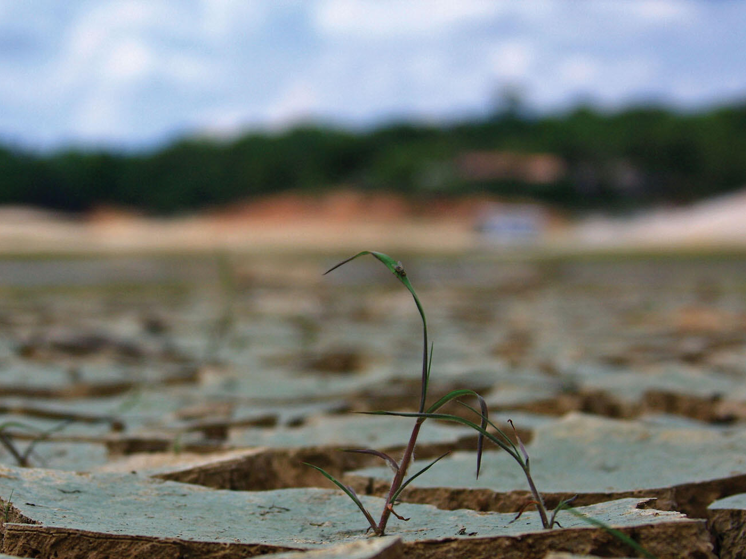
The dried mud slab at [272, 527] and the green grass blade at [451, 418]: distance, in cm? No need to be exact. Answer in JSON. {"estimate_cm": 9}
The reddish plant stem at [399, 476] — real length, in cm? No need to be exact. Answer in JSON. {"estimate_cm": 5}
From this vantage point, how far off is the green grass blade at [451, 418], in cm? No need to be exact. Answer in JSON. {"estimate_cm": 54}
